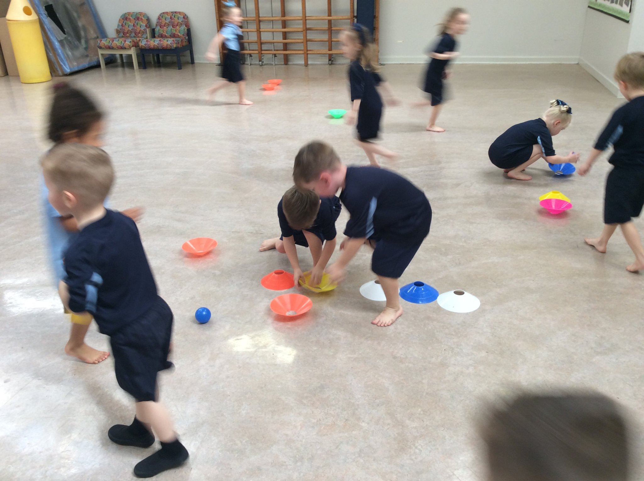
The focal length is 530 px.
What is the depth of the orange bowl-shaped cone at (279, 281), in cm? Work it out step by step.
Endpoints: (261, 280), (293, 280)
Actual size ≈ 18.7 cm
Apparent size = 293 - 261 = 32 px
Distance from the camera = focal length × actual size / apparent size = 530 × 18.7 / 32 = 309.7 cm
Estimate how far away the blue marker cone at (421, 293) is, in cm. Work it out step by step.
Endpoints: (399, 290), (438, 294)
Actual size ≈ 21.5 cm
Apparent size = √((438 - 399)² + (294 - 290)²) = 39 px
Distance from the camera = focal length × actual size / apparent size = 530 × 21.5 / 39 = 292.2 cm
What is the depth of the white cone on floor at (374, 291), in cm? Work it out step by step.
Endpoints: (359, 290), (383, 290)
Actual size ≈ 13.5 cm
Apparent size = 383 - 359 = 24 px
Distance from the camera = focal length × actual size / apparent size = 530 × 13.5 / 24 = 298.1 cm
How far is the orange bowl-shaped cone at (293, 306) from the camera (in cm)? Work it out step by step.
Endpoints: (269, 305), (312, 305)
Actual size ≈ 22.2 cm
Apparent size = 312 - 269 = 43 px
Distance from the camera = focal length × actual size / apparent size = 530 × 22.2 / 43 = 273.6 cm
